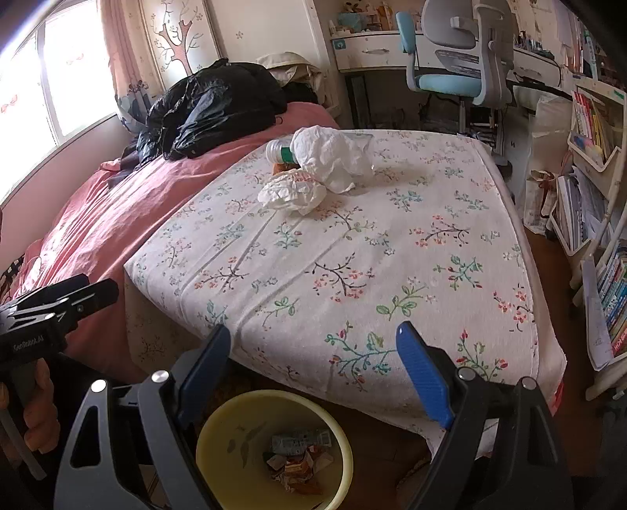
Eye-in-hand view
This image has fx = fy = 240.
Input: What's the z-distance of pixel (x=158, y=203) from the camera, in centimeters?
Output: 37.4
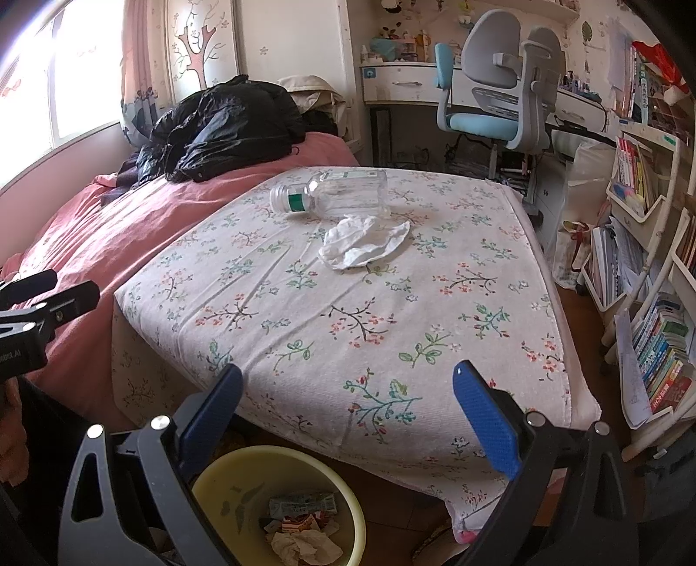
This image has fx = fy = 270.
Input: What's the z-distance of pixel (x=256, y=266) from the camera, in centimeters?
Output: 27.5
